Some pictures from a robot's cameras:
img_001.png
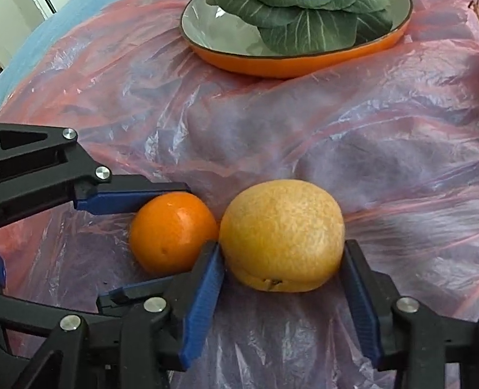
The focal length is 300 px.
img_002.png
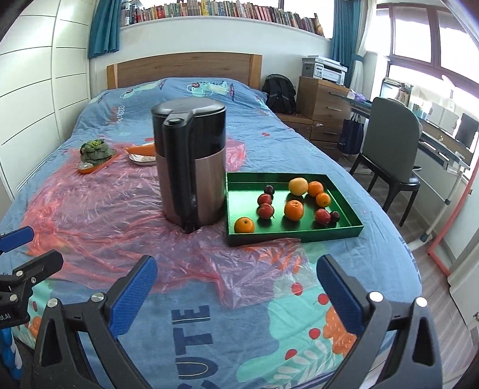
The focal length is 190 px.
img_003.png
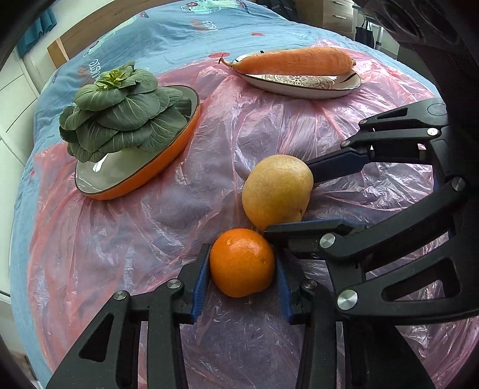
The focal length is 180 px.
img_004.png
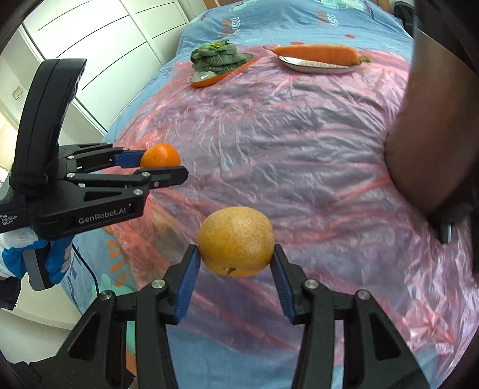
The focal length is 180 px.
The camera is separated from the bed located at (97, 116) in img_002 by 990 millimeters.
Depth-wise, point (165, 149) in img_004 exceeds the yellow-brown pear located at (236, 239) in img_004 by 62 millimeters.
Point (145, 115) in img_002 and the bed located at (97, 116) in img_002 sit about 407 millimeters from each other.
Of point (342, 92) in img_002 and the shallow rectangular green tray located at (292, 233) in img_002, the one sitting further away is point (342, 92) in img_002.
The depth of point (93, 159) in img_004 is 133 millimeters.
